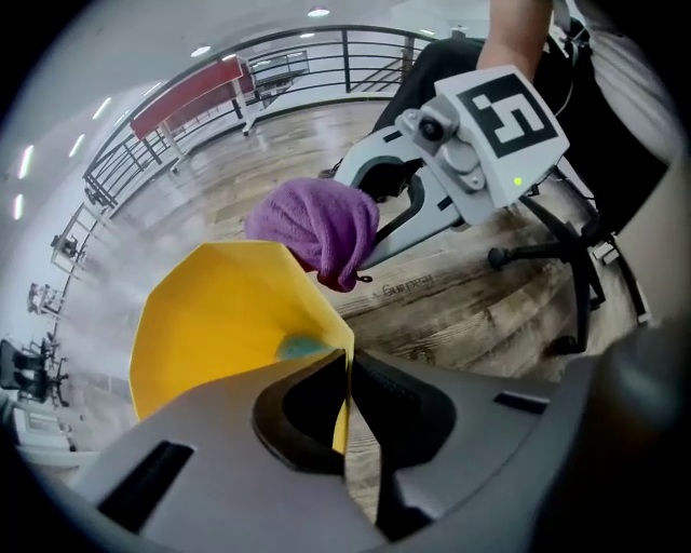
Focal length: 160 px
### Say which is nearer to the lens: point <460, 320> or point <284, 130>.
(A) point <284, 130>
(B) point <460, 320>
B

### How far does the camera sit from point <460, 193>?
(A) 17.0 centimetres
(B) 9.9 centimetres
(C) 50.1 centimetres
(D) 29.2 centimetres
B

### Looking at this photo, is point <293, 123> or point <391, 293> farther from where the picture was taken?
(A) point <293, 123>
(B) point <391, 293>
A

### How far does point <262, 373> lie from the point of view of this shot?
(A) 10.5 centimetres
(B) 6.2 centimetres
B

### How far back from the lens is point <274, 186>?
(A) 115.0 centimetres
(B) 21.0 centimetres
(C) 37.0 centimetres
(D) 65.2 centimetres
D

